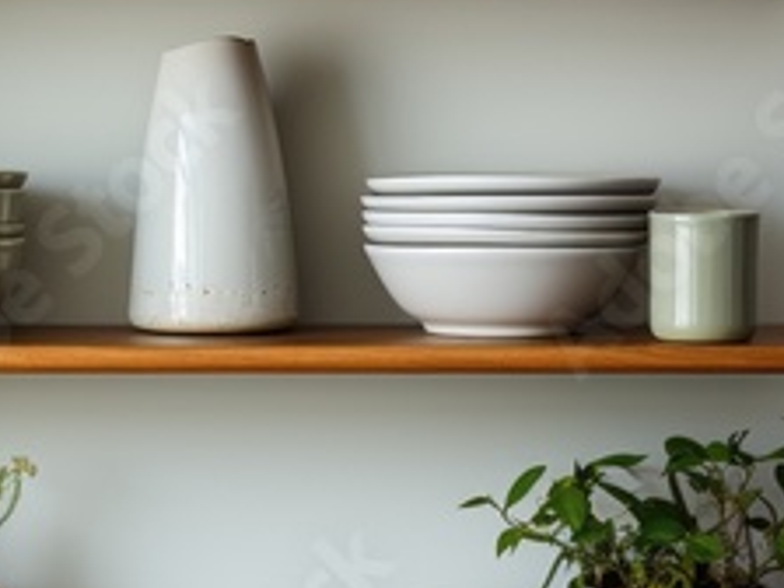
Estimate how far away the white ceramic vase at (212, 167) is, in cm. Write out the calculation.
Opposite edges: (214, 38), (212, 333)
Actual size ≈ 30.5 cm
Size in pixels = √((214 − 212)² + (333 − 38)²) = 295 px
Focal length ≈ 2650 px
Depth = focal length × actual size ÷ size in pixels = 2650 × 30.5 ÷ 295 = 274.0 cm
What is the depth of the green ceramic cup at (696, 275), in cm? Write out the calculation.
Opposite edges: (703, 208), (703, 343)
Actual size ≈ 13.4 cm
Size in pixels = 343 − 208 = 135 px
Depth = focal length × actual size ÷ size in pixels = 2650 × 13.4 ÷ 135 = 263.0 cm
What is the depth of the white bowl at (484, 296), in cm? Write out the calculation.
Opposite edges: (365, 254), (634, 259)
Actual size ≈ 27.2 cm
Size in pixels = √((634 − 365)² + (259 − 254)²) = 269 px
Depth = focal length × actual size ÷ size in pixels = 2650 × 27.2 ÷ 269 = 268.0 cm
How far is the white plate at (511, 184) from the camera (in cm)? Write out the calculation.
Opposite edges: (365, 184), (659, 184)
Actual size ≈ 29.5 cm
Size in pixels = 659 − 365 = 294 px
Depth = focal length × actual size ÷ size in pixels = 2650 × 29.5 ÷ 294 = 265.9 cm
